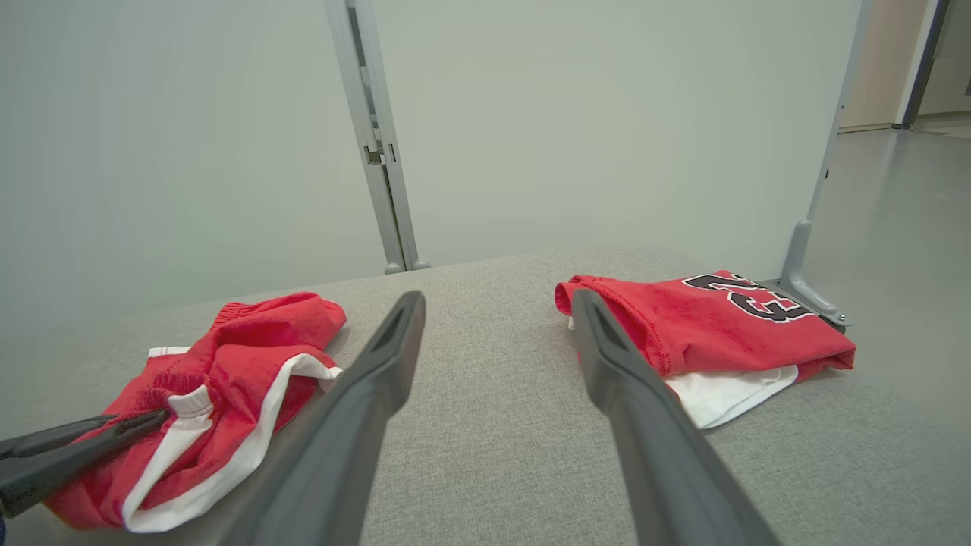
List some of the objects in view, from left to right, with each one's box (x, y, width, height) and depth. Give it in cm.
- white partition panel: [0, 0, 386, 336]; 71.7 cm
- folded red jersey: [46, 293, 300, 239]; 24.0 cm
- white partition panel: [371, 0, 490, 278]; 79.7 cm
- folded red jersey: [555, 271, 301, 110]; 30.6 cm

